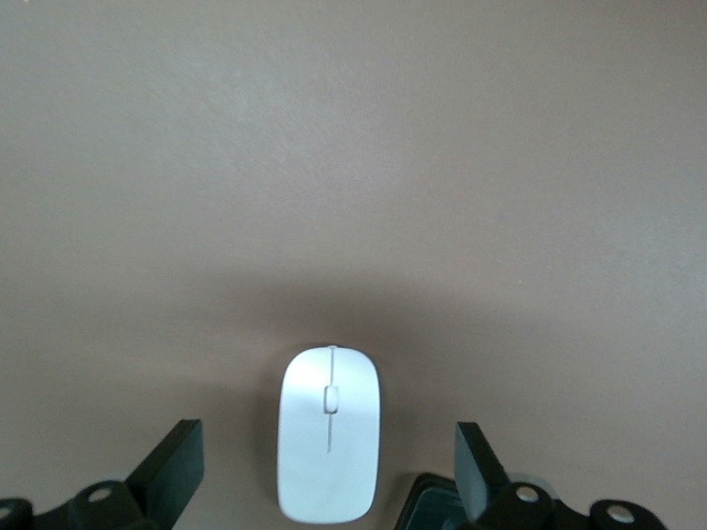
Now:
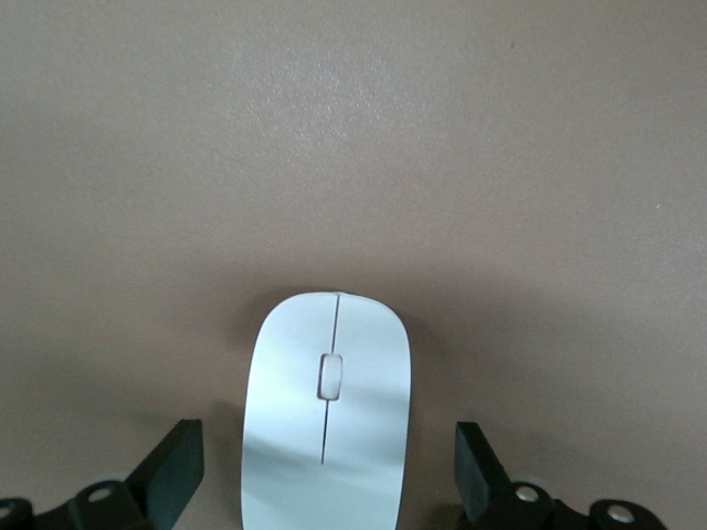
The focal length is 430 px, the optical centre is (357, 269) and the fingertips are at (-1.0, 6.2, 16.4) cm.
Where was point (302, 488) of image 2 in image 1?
[316, 470]
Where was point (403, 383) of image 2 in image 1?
[375, 401]
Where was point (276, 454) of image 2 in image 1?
[299, 449]
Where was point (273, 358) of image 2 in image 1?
[294, 390]
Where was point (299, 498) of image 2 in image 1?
[315, 476]
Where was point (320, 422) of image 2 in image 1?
[326, 427]
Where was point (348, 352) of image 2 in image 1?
[341, 384]
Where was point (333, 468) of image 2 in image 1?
[335, 456]
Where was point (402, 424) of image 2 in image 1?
[376, 425]
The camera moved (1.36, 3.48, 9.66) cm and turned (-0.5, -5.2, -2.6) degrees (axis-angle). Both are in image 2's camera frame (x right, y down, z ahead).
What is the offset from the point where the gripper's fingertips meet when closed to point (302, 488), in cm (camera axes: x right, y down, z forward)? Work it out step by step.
In image 1: (316, 470)
Lens distortion: small
Corrected for the turn = (316, 470) rotated by (0.5, 5.2, 2.6) degrees = (346, 463)
Disparity in x = 346 - 302 = 44 px
Pixels from centre = 346 - 357 = -11 px
Depth = (focal length × move right - pixels from centre × move ahead) / disparity = (430 × 1.36 - (-11) × 9.66) / 44 = (584.8 - (-106.26)) / 44 = 691.06 / 44 = 15.7 cm
Right of the camera = (x - centre x) × depth / focal length = (302 - 357) × 15.7 / 430 = -2.0 cm
Down from the camera = (y - centre y) × depth / focal length = (488 - 269) × 15.7 / 430 = 8.0 cm
Offset = (right, down, depth) - fingertips = (-2.0, 8.0, 15.7) - (-1.0, 6.2, 16.4) = (-1.0, 1.8, -0.7) cm
Would closing now pinch that exact spot? maybe
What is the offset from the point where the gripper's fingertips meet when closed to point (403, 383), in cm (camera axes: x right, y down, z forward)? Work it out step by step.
In image 1: (375, 401)
Lens distortion: small, but the shift is too small to rely on once the turn is undone
Depth by eye ≈ 15.2 cm
Right of the camera = (x - centre x) × depth / focal length = (403 - 357) × 15.2 / 430 = 1.6 cm
Down from the camera = (y - centre y) × depth / focal length = (383 - 269) × 15.2 / 430 = 4.0 cm
Offset = (right, down, depth) - fingertips = (1.6, 4.0, 15.2) - (-1.0, 6.2, 16.4) = (2.6, -2.2, -1.2) cm
Would closing now pinch that exact spot? no
